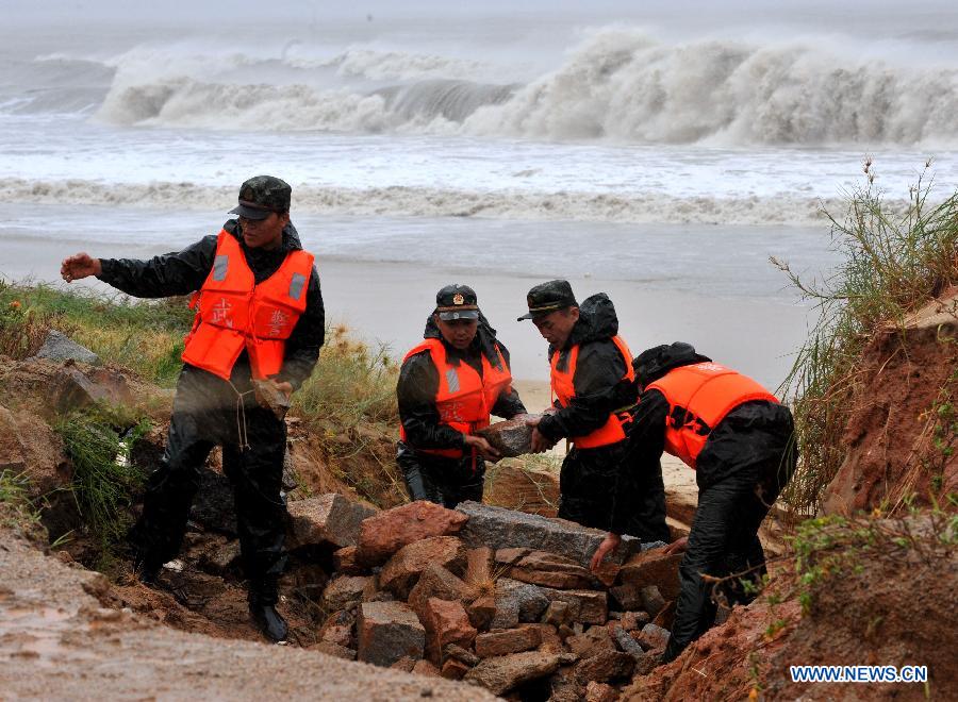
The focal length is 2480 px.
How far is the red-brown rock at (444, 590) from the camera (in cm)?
1152.3
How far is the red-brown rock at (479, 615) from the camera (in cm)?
1131.2
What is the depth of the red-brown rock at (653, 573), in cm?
1211.7
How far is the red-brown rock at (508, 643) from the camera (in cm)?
1109.4
